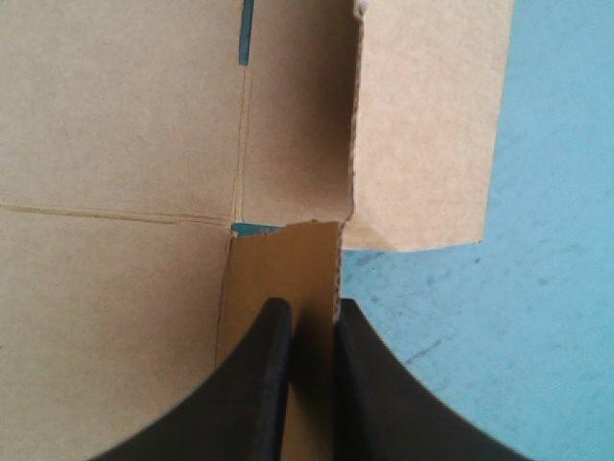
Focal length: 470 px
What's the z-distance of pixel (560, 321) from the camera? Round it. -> 21 centimetres.
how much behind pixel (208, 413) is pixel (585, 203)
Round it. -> 14 centimetres.
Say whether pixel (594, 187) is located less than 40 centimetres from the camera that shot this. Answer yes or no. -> Yes.
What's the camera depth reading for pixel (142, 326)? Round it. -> 18 centimetres.
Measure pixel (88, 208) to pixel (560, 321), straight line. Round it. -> 20 centimetres.
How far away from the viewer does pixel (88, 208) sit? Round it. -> 17 centimetres.
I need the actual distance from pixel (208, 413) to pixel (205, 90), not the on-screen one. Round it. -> 13 centimetres.
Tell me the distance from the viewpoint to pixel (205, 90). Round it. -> 18 centimetres.
